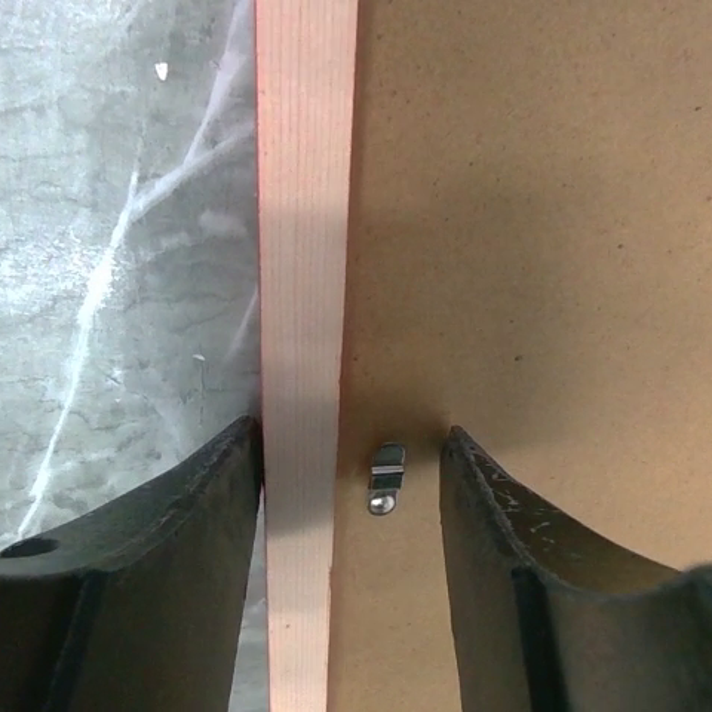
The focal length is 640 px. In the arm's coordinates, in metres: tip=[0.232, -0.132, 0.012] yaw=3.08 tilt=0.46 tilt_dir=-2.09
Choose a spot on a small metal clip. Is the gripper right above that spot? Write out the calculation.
Small metal clip: pixel (392, 453)
Spot straight below the gripper: (353, 434)
Gap right in the picture ~ 0.009 m
Gap up in the picture ~ -0.006 m
Picture right, in the arm's axes = (cos(yaw), sin(yaw)) = (cos(3.08), sin(3.08)) = (-0.998, 0.062)
Picture up, in the arm's axes = (-sin(yaw), cos(yaw)) = (-0.062, -0.998)
Move = gap right * picture right + gap up * picture up = 0.009 * (-0.998, 0.062) + (-0.006) * (-0.062, -0.998) = (-0.009, 0.007) m
New position = tip + move = (0.232, -0.132) + (-0.009, 0.007) = (0.223, -0.125) m
Length of the move = sqrt((-0.009)**2 + 0.007**2) = 0.011 m
Lined up (within 0.02 m)? 0.011 < 0.02, so yes
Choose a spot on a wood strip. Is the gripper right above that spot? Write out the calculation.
Wood strip: pixel (304, 28)
Spot straight below the gripper: (353, 434)
Gap right in the picture ~ -0.009 m
Gap up in the picture ~ 0.084 m
Picture right, in the arm's axes = (cos(yaw), sin(yaw)) = (cos(3.08), sin(3.08)) = (-0.998, 0.062)
Picture up, in the arm's axes = (-sin(yaw), cos(yaw)) = (-0.062, -0.998)
Move = gap right * picture right + gap up * picture up = -0.009 * (-0.998, 0.062) + 0.084 * (-0.062, -0.998) = (0.004, -0.084) m
New position = tip + move = (0.232, -0.132) + (0.004, -0.084) = (0.236, -0.216) m
Length of the move = sqrt(0.004**2 + (-0.084)**2) = 0.084 m
Lined up (within 0.02 m)? 0.084 >= 0.02, so no
